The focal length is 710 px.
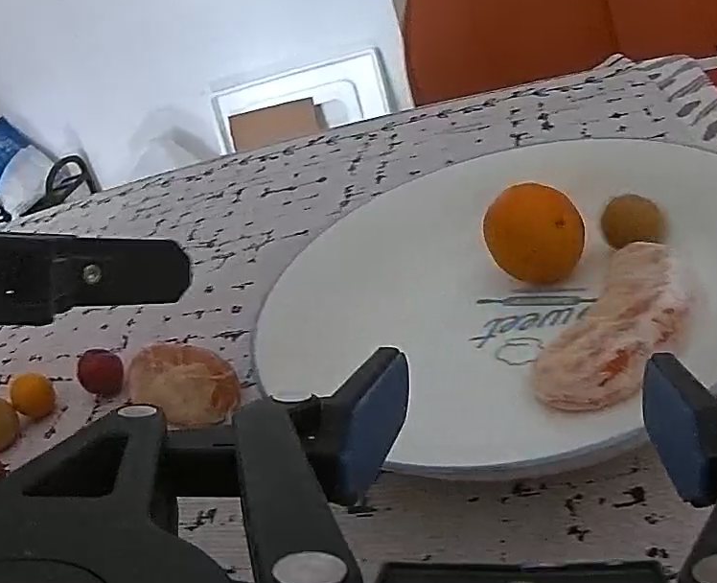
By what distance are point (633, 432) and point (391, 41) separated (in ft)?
5.60

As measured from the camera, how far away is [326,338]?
290 mm

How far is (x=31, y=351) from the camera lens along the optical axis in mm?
403

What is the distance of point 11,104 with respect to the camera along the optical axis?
2001 millimetres

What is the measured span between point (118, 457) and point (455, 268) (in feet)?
0.82

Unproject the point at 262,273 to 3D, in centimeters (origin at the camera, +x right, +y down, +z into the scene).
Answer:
(-5.4, -0.9, 39.7)

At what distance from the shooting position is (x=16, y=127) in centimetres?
204.1

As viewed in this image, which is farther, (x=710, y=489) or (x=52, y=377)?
(x=52, y=377)

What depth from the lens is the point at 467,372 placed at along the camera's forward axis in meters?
0.27

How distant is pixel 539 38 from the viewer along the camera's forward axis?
29.05 inches

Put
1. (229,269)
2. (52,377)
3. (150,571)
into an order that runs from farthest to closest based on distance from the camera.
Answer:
(229,269) → (52,377) → (150,571)

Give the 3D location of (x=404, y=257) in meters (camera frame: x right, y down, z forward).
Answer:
(0.021, -0.016, 0.330)

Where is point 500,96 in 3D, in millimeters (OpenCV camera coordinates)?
(107, -149, 526)

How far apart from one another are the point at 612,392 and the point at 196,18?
1.81 m

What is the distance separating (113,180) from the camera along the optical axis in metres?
2.08

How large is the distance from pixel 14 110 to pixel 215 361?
2.07m

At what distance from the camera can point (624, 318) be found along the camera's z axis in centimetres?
23.5

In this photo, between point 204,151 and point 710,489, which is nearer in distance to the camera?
point 710,489

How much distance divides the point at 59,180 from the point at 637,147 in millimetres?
1963

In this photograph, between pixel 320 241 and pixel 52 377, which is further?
pixel 52 377

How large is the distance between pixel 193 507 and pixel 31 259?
0.13 m

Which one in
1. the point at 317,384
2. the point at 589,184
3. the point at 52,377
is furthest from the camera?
the point at 52,377

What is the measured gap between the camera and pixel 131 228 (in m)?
0.53
